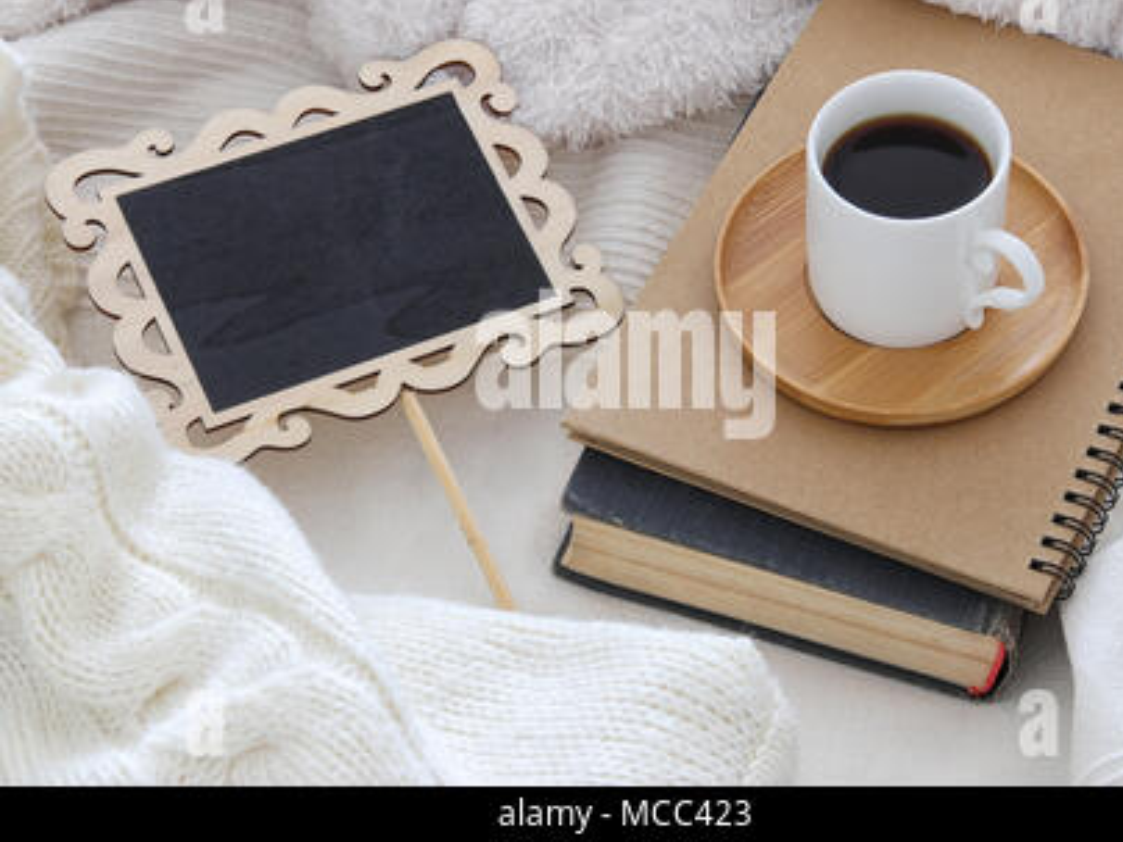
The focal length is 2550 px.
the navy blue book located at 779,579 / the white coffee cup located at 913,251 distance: 0.12 m
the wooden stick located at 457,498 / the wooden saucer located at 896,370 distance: 0.15 m
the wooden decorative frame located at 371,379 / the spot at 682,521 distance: 0.11 m
